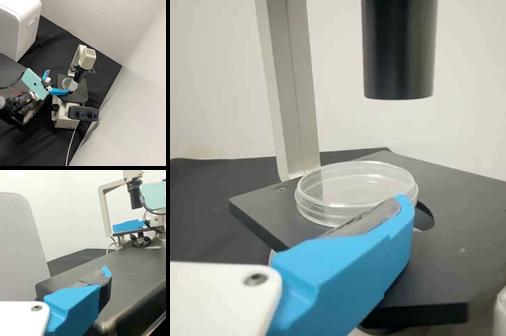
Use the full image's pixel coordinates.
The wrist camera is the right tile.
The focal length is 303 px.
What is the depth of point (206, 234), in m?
0.514
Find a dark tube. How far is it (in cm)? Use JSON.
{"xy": [398, 49], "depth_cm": 17.6}
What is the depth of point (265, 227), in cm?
18.9
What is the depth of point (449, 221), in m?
0.187
